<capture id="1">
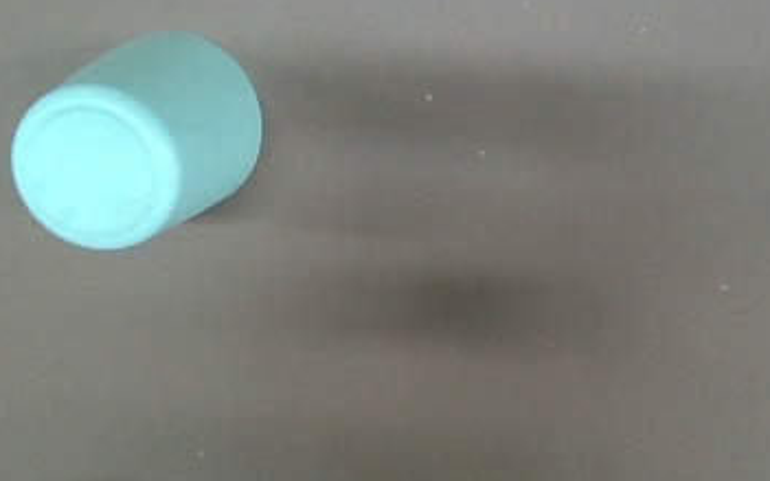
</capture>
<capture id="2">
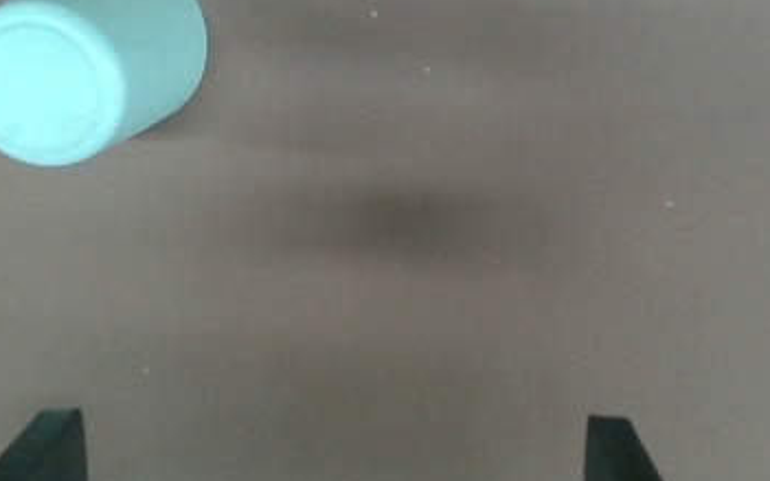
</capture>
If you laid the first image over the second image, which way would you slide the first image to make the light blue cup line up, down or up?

Up

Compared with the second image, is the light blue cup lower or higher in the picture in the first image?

Lower

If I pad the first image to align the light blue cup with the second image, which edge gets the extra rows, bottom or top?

Bottom

